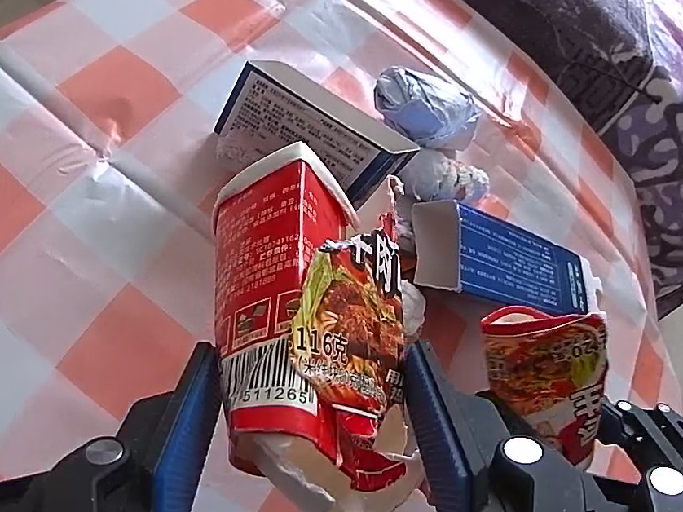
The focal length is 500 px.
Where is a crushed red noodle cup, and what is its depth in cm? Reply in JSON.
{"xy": [307, 302], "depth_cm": 10.7}
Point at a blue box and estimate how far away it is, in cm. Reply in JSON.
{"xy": [475, 253], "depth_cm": 25.5}
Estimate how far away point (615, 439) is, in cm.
19.2
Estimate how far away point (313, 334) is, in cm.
10.5
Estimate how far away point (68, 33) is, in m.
0.274
